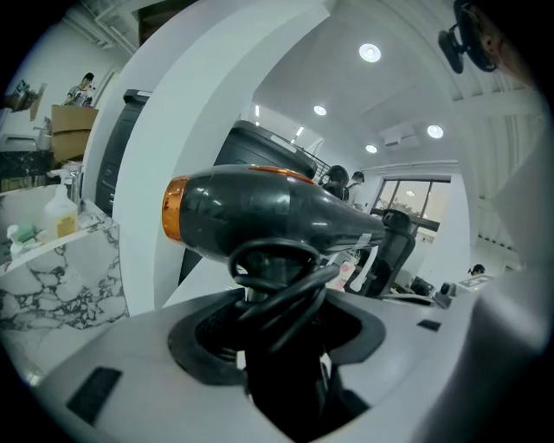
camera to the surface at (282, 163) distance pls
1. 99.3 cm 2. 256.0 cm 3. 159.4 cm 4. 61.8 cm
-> 4
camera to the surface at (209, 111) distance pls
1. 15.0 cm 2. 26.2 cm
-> 2
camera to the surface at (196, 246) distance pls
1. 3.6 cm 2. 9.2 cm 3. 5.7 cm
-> 2
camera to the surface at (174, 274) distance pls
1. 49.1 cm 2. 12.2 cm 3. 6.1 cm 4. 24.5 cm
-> 1
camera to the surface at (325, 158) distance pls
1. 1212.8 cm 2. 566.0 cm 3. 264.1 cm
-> 2
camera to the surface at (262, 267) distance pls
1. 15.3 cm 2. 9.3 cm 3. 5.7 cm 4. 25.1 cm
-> 2
